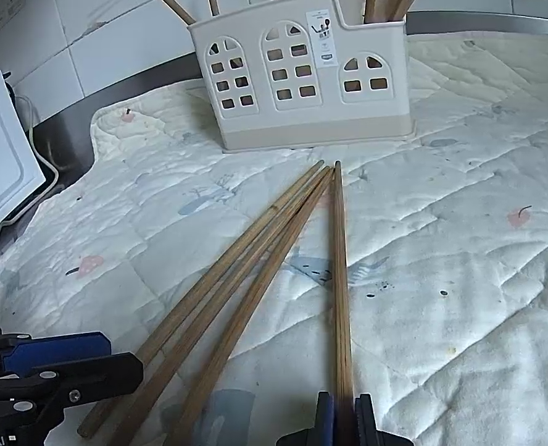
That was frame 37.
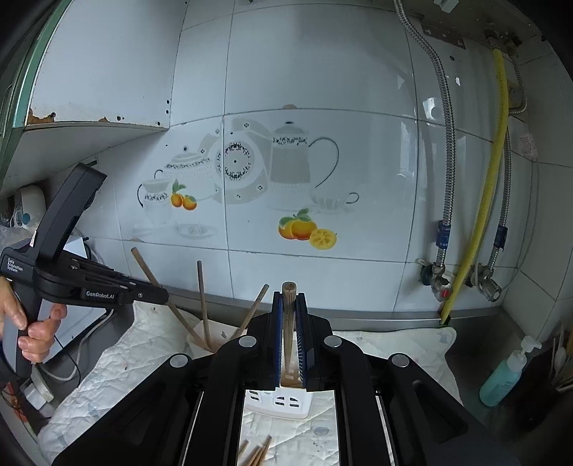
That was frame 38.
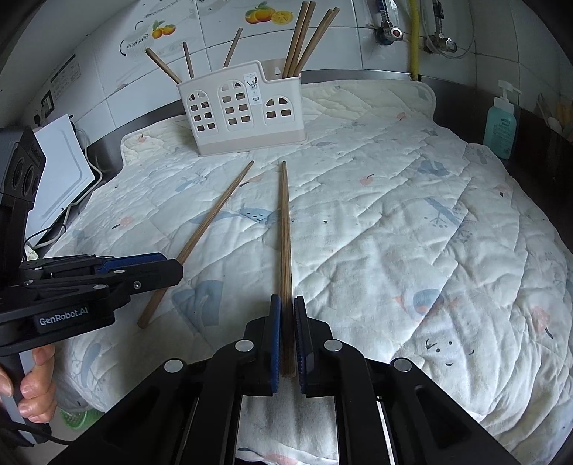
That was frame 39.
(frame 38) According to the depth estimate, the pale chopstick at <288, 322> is 4.6 inches from the camera.
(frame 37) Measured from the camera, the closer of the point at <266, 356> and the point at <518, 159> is the point at <266, 356>.
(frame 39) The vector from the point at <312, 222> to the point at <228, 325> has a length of 4.0 inches.
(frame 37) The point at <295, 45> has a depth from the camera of 12.0 inches.
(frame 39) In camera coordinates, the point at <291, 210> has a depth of 7.8 inches.
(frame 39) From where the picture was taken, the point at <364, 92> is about 15.4 inches away.
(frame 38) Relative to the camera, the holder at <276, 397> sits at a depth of 10.3 inches.
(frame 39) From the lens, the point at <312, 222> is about 7.2 inches away.
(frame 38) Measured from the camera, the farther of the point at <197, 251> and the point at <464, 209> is the point at <197, 251>.
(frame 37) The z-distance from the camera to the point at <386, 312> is 6.0 inches.
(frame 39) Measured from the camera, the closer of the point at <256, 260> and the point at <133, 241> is the point at <256, 260>.
